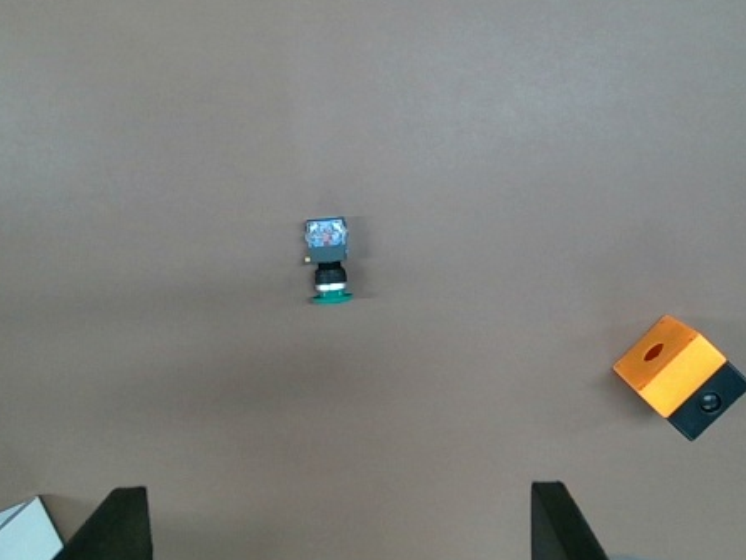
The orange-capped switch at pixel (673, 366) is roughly 9.0 centimetres across.
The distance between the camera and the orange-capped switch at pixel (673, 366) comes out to 54.6 centimetres.
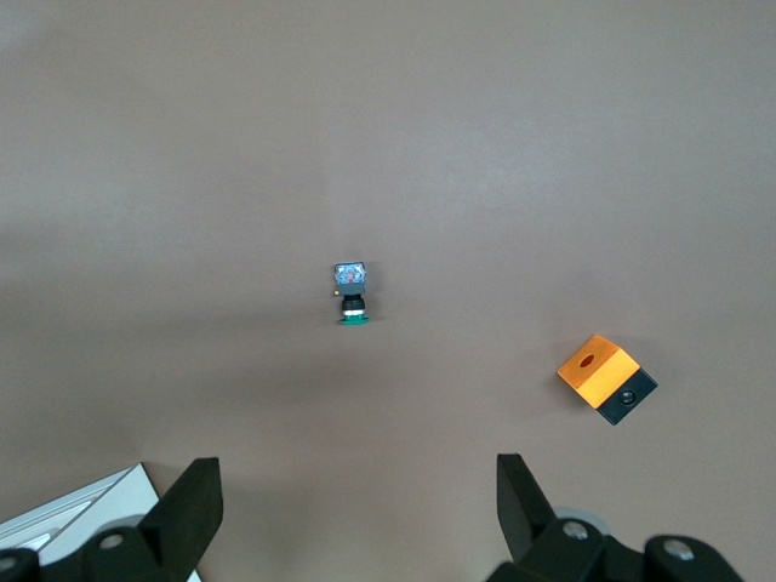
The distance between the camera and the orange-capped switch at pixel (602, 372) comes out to 54.5 centimetres.
